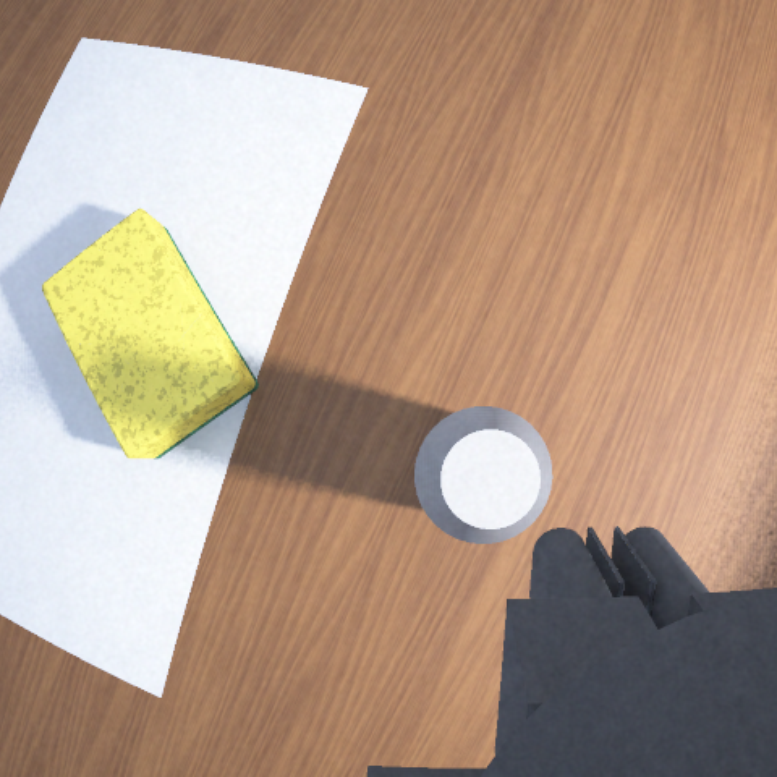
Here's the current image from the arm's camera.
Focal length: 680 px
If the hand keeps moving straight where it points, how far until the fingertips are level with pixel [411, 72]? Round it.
approximately 10 in

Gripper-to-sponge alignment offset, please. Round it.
left: 7 in; up: 2 in

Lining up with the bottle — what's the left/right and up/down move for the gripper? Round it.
left: 1 in; up: 0 in

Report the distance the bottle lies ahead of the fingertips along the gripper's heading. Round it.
approximately 2 in

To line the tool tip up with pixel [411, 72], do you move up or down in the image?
up

